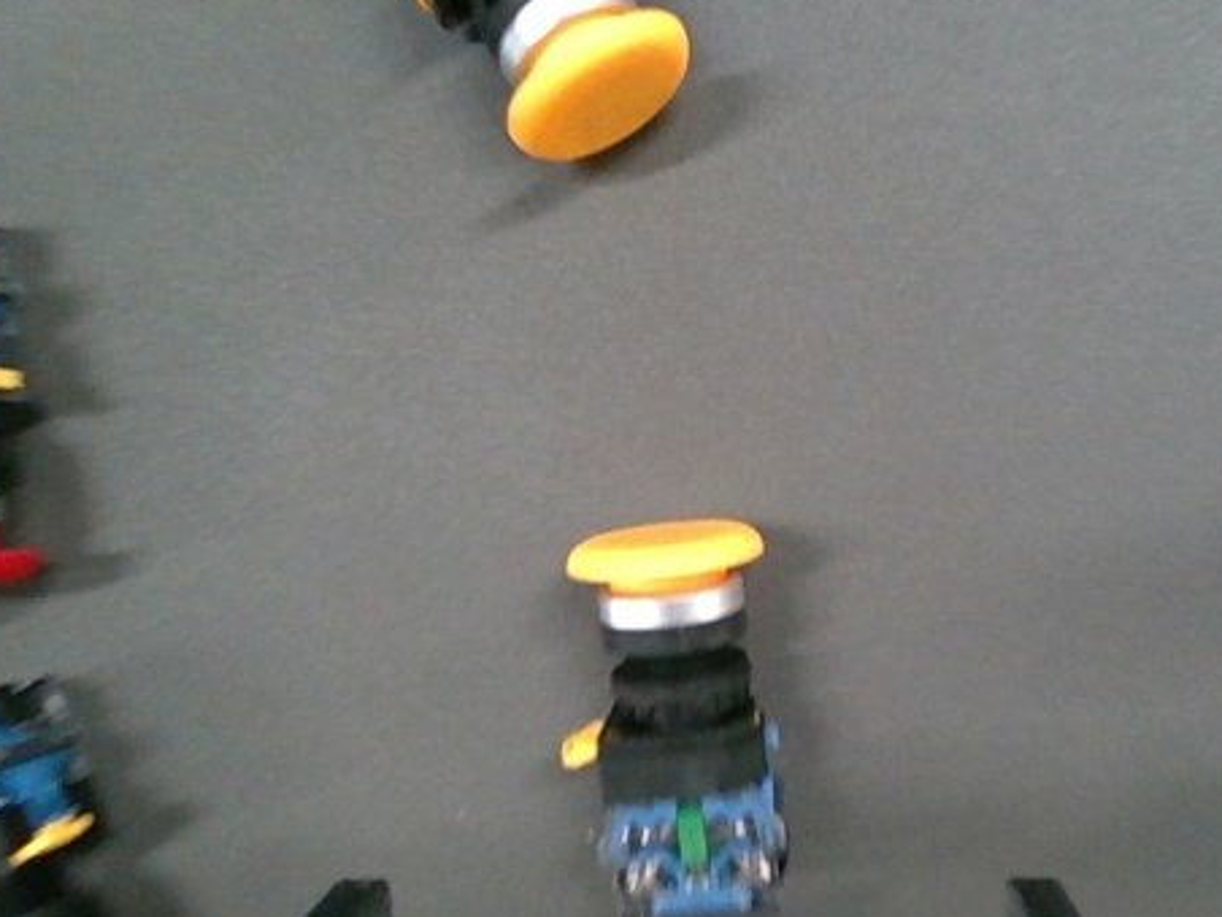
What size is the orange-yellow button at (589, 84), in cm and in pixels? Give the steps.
Real span ≈ 3.8 cm
Edge pixels: (509, 133), (685, 27)
Span in the image = √((685 - 509)² + (133 - 27)²) = 205 px
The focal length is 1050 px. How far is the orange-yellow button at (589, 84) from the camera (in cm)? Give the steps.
Distance = focal length · real span / span in the image = 1050 · 3.8 / 205 = 19.5 cm
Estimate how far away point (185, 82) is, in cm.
22.1
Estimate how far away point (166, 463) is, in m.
0.23
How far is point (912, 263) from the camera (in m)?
0.22
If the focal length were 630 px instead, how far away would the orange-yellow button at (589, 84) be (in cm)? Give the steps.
Distance = focal length · real span / span in the image = 630 · 3.8 / 205 = 11.7 cm
